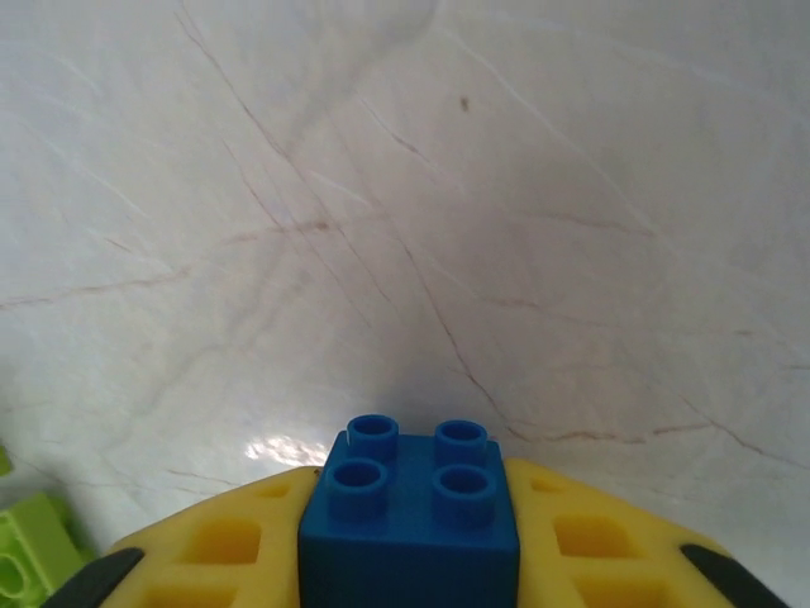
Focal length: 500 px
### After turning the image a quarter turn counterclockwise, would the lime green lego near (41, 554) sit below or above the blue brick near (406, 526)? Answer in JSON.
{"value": "below"}

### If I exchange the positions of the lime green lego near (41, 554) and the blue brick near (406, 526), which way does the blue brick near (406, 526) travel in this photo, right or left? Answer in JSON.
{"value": "left"}

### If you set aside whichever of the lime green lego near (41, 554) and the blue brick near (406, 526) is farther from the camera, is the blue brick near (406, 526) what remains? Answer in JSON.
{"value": "yes"}

